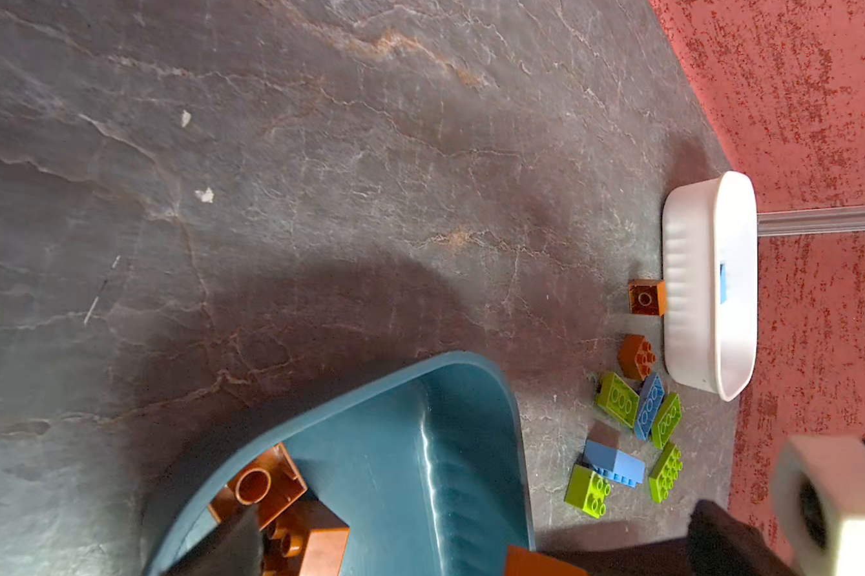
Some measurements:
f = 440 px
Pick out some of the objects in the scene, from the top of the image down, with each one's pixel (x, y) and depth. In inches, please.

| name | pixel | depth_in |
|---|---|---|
| white plastic container | [709, 228] | 18.4 |
| blue toy brick | [652, 394] | 18.7 |
| green toy brick | [615, 396] | 16.5 |
| green toy brick | [669, 415] | 20.1 |
| blue toy brick | [614, 465] | 15.3 |
| green toy brick | [665, 473] | 20.3 |
| green toy brick | [587, 490] | 14.6 |

